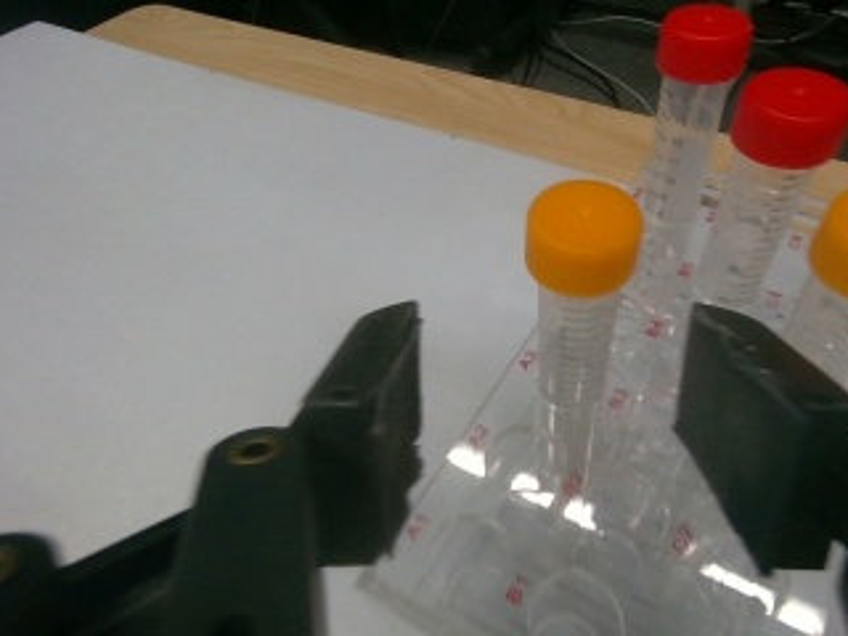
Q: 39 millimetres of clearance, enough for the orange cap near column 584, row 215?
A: yes
